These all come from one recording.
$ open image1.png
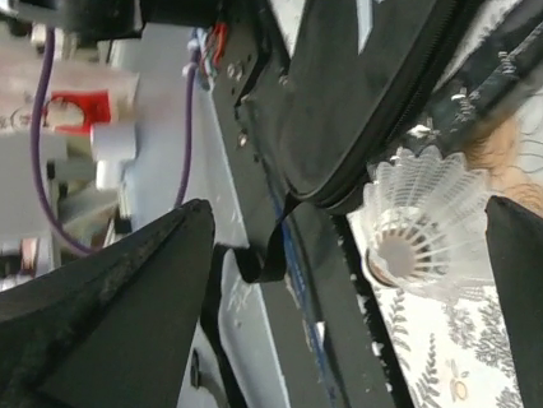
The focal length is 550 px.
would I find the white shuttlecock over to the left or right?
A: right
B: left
A
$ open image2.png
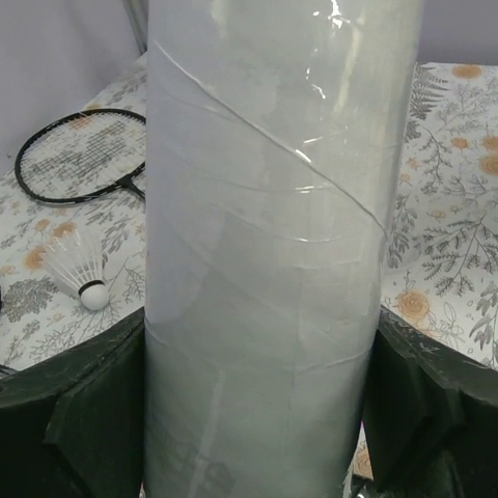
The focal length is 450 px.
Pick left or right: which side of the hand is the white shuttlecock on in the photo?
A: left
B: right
A
